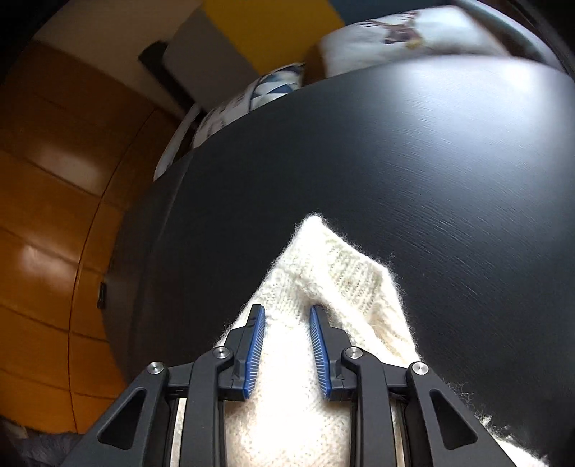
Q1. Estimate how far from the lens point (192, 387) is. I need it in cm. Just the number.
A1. 5.8

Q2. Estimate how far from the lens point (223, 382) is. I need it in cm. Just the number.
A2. 6.6

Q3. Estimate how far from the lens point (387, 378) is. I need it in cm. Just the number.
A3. 6.7

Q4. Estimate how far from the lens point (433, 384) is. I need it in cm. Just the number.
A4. 5.5

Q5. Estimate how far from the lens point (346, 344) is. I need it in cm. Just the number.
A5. 8.7

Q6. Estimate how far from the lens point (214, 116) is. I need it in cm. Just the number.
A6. 64.1

